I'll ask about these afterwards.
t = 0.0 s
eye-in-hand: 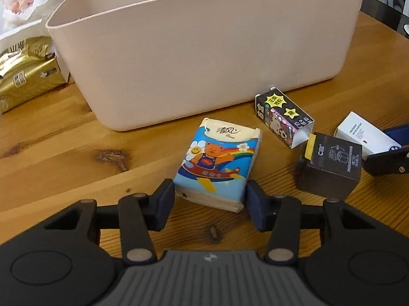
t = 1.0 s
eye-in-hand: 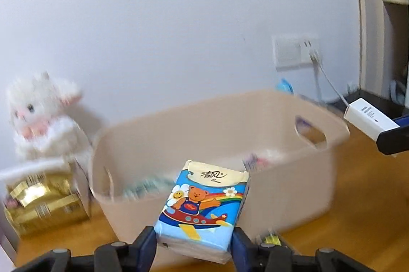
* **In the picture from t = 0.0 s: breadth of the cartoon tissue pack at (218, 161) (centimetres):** 4.5
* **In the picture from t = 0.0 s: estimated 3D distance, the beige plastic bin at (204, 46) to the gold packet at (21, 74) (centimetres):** 27.6
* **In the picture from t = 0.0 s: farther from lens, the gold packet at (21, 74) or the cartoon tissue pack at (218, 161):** gold packet
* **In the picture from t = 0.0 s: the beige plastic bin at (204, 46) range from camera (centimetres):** 16.4
